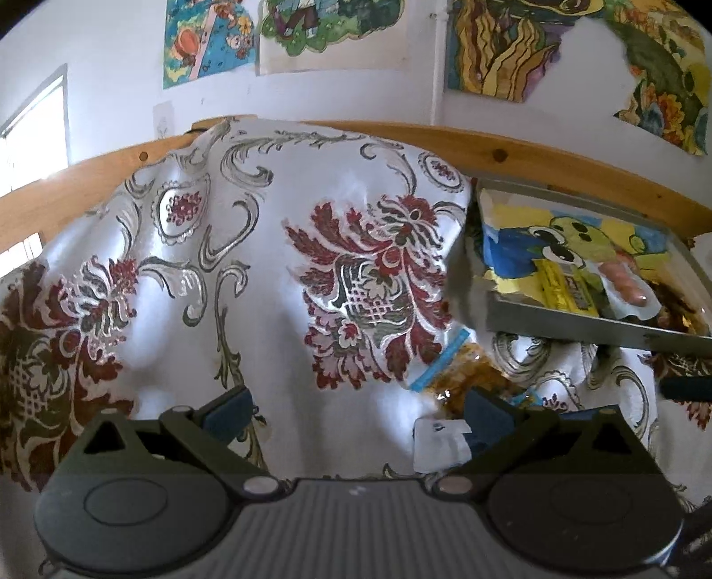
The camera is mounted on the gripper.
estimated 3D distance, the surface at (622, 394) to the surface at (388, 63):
0.526m
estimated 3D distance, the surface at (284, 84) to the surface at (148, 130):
0.357m
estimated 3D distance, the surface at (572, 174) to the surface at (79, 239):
0.581m
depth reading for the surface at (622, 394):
0.198m
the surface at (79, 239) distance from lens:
0.200m
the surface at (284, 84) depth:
0.481m
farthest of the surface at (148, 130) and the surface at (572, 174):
the surface at (148, 130)
